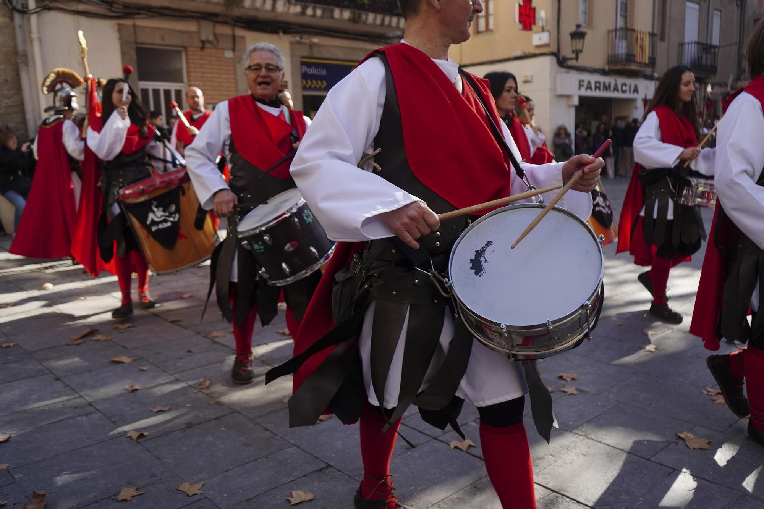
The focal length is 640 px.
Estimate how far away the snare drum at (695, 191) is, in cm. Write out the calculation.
Edges: (679, 195), (717, 195)
Actual size: about 25.5 cm
Apparent size = 717 - 679 = 38 px
Depth = focal length * actual size / apparent size = 640 * 25.5 / 38 = 429.5 cm
